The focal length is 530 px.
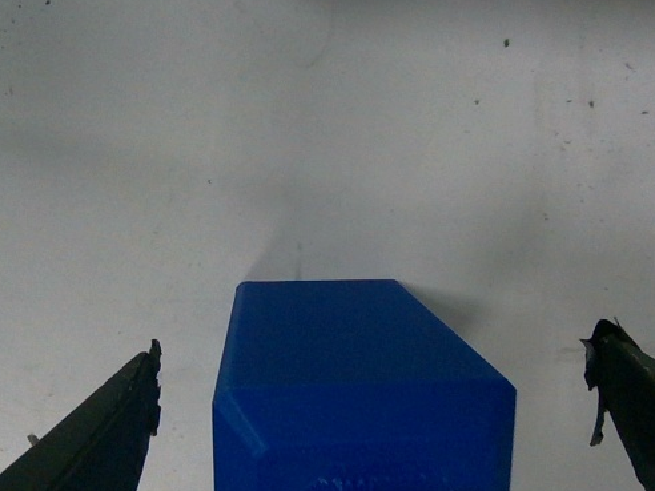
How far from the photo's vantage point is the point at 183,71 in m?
0.134

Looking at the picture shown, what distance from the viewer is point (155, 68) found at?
133 mm

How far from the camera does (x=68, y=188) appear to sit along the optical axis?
0.440 feet

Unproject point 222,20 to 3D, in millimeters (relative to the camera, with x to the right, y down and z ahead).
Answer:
(-27, -58, 133)

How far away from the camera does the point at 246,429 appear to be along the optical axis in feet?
0.246

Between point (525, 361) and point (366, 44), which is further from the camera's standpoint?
point (525, 361)

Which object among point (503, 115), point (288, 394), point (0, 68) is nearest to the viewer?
point (288, 394)

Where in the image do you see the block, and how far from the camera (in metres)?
[357,405], 0.077 metres

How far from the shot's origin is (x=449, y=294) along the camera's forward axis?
154 millimetres

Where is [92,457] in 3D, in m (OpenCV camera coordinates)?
(-0.034, 0.030, 0.075)

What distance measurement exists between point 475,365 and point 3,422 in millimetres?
128

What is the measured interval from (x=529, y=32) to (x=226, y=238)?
0.100 metres

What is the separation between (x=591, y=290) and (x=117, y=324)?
137 millimetres

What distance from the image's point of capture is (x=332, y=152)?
0.468ft

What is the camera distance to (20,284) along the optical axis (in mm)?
136

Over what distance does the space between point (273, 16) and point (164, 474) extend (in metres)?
0.130

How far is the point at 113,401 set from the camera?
8.3 cm

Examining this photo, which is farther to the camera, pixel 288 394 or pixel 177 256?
pixel 177 256
